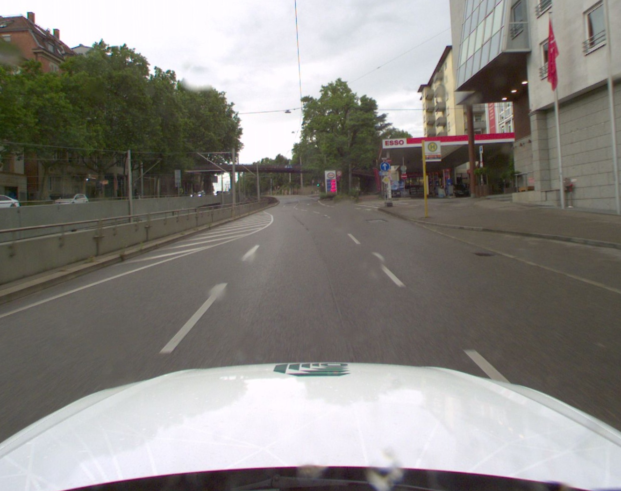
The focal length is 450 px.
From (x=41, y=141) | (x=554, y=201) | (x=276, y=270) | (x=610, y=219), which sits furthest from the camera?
(x=41, y=141)

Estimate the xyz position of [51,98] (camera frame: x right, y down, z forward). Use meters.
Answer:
(-23.46, -13.13, 39.41)

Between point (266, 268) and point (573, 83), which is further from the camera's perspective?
point (573, 83)

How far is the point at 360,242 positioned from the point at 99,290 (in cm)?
764

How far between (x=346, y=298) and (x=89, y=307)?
3598mm

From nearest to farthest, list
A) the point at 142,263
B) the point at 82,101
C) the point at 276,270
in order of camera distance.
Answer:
1. the point at 276,270
2. the point at 142,263
3. the point at 82,101

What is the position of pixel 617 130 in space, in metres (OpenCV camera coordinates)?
(11.03, -4.11, 16.08)

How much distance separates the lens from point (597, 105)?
1702 cm

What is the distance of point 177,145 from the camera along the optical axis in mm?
67104

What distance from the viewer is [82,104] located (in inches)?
1764

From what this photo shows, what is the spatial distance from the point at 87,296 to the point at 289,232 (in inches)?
427

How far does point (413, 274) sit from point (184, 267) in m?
4.69

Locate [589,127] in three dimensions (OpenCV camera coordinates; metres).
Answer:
(11.02, -4.62, 17.64)

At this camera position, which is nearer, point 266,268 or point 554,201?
point 266,268

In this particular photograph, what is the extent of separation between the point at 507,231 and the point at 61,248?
481 inches

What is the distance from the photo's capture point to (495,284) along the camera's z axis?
743cm

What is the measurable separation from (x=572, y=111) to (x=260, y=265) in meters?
16.1

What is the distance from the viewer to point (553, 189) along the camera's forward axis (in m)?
19.8

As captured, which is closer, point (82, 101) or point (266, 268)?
point (266, 268)

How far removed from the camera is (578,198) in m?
18.9

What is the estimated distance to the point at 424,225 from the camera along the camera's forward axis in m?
17.7

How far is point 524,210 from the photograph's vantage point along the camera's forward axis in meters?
17.9

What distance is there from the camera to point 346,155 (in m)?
47.8
